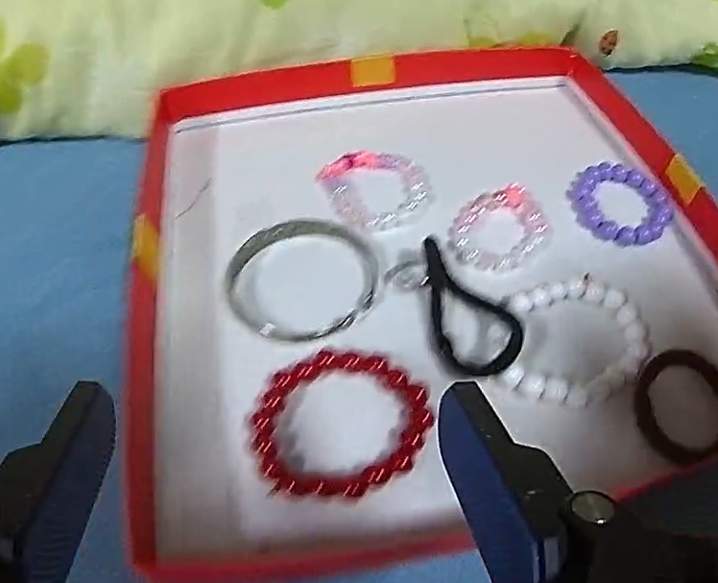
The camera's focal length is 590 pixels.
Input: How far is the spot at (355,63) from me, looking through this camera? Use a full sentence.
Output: From the lens, the spot at (355,63) is about 32.8 centimeters away.
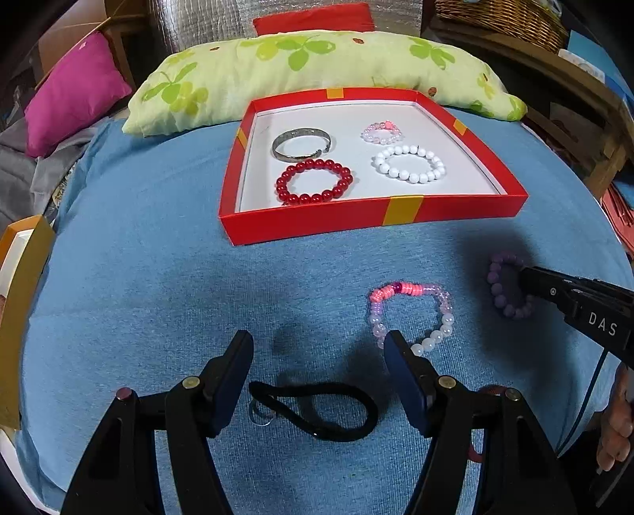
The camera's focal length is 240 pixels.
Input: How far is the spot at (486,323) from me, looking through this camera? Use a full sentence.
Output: From the lens, the spot at (486,323) is about 13.0 centimeters away.
